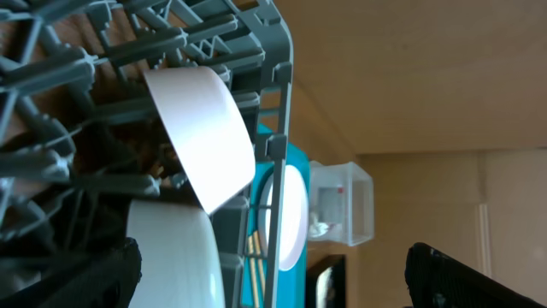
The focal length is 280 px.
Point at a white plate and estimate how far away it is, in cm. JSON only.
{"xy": [200, 115], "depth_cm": 17.2}
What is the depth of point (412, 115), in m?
0.759
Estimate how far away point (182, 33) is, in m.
0.198
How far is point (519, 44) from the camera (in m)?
0.442
